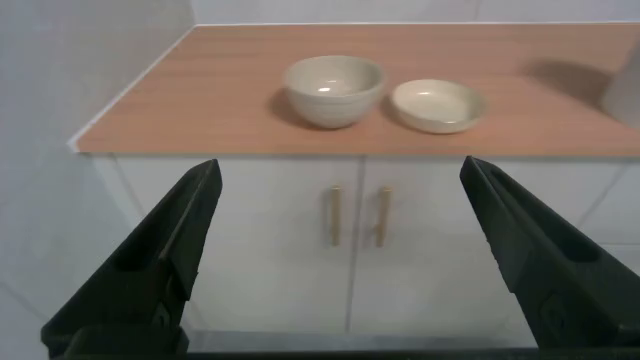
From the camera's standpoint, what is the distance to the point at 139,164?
0.483 metres

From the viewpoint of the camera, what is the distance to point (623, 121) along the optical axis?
490mm

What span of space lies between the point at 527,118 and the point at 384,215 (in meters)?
0.268

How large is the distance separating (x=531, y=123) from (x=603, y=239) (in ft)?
0.969

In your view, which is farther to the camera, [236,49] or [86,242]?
[236,49]

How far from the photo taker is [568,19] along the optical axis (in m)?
0.860

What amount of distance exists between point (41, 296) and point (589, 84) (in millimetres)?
951

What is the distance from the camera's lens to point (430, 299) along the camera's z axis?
801mm

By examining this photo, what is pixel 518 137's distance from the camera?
46.1 centimetres

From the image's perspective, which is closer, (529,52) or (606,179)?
(606,179)

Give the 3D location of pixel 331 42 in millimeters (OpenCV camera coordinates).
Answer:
(26, -342, 773)

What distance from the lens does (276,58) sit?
27.54 inches

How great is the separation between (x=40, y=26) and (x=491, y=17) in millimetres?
970

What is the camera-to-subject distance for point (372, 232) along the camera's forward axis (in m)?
0.597

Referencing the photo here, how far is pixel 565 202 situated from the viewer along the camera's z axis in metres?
0.520

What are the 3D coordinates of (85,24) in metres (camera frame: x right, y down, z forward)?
(-0.358, -0.245, 0.484)

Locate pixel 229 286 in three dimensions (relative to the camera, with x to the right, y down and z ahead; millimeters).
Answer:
(-221, 245, 781)

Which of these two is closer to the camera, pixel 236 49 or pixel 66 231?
pixel 66 231

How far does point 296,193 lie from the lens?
52.1 centimetres

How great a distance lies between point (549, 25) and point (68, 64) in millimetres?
1084

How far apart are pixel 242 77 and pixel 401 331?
0.852m
